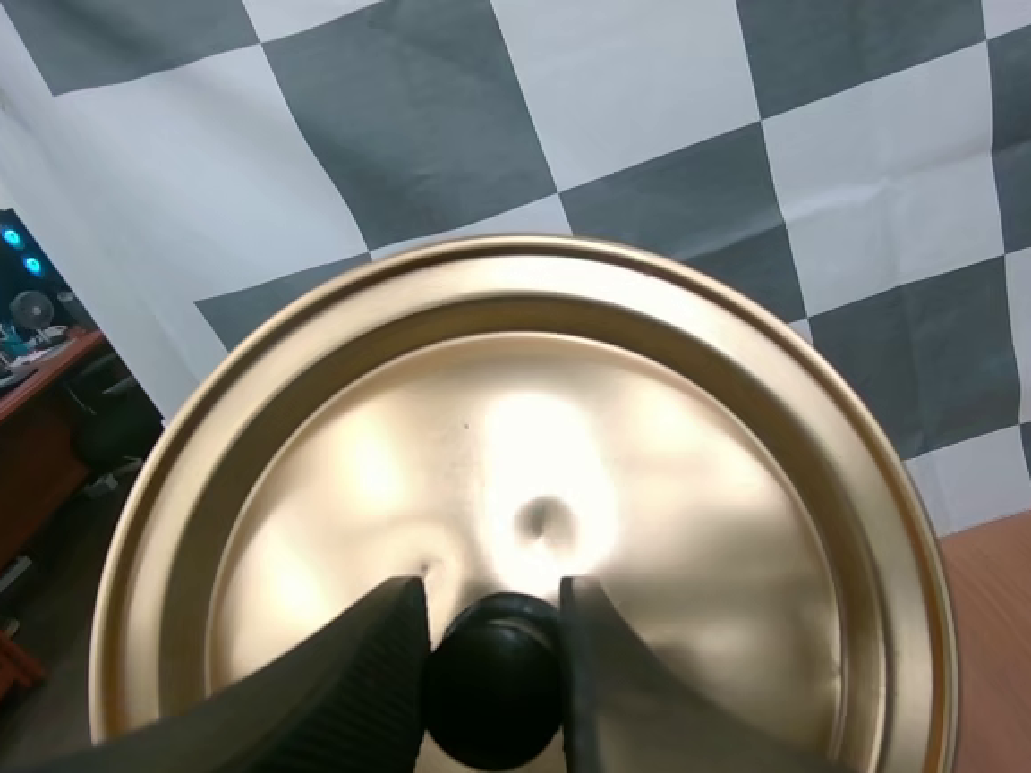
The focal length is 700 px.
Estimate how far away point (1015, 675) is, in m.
0.499
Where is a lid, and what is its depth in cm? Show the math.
Pixel: (478, 416)
Opposite edges: (147, 462), (940, 571)
Apparent size = √((940 - 147)² + (571 - 462)²) = 800 px
Real size ≈ 16.5 cm
Distance = focal length × real size / apparent size = 700 × 16.5 / 800 = 14.4 cm
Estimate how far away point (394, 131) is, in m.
0.496
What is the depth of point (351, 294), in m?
0.155
